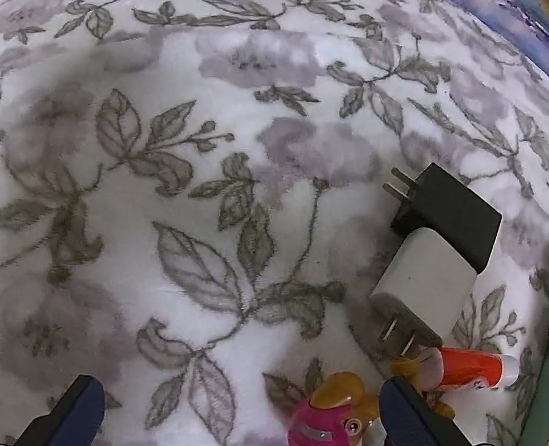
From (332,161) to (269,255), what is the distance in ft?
0.21

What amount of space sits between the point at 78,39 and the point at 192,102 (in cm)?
10.7

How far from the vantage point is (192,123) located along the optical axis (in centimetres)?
18.6

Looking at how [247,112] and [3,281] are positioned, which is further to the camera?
[247,112]

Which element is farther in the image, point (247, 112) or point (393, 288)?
point (247, 112)

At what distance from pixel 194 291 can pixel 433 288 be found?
110 mm

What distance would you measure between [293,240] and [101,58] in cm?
16.0

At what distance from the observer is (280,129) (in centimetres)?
19.3

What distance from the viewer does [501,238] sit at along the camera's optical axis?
7.86 inches

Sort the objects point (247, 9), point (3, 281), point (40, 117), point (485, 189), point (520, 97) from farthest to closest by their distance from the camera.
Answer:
point (520, 97), point (247, 9), point (485, 189), point (40, 117), point (3, 281)

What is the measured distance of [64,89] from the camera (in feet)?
0.59

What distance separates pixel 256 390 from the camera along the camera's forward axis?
0.14m

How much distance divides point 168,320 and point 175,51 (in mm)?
155

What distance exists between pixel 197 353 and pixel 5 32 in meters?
0.29

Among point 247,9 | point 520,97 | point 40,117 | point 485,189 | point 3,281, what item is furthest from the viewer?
point 520,97

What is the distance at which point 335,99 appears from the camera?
209mm

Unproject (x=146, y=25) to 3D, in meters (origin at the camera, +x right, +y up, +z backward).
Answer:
(-0.083, 0.142, -0.210)

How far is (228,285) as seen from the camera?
15.9 centimetres

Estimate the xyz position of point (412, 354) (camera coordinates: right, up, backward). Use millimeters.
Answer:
(71, -64, -162)

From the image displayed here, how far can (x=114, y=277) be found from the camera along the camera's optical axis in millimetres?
151

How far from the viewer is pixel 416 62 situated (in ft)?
0.73

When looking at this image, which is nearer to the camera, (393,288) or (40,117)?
(393,288)

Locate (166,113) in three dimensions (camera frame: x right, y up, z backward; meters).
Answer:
(-0.058, 0.062, -0.185)
